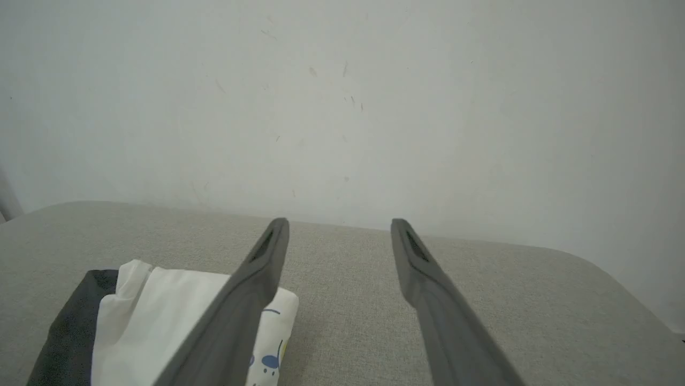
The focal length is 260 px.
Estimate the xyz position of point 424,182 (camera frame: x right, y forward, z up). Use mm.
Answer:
(172, 545, 18)

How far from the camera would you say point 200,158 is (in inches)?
24.33

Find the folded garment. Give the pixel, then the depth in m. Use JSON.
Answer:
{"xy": [161, 314], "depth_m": 0.205}

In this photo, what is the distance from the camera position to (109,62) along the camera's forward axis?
556 mm

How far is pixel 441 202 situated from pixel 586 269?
0.830 ft

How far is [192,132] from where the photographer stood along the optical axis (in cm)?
59.2

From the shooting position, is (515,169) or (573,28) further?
(515,169)

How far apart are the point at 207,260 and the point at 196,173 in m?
0.37

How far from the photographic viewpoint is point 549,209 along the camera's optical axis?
0.52 meters

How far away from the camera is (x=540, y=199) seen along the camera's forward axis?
1.694 ft

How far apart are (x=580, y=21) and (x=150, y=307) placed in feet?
2.19

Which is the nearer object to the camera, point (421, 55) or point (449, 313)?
point (449, 313)

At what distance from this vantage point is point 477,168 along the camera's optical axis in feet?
1.69

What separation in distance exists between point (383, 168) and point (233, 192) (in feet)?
1.21

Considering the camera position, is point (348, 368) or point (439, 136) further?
point (439, 136)

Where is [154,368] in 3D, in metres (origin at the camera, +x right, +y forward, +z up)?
(-0.140, 0.189, -0.132)

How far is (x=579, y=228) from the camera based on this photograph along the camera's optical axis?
523 mm

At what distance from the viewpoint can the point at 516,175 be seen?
1.659 feet
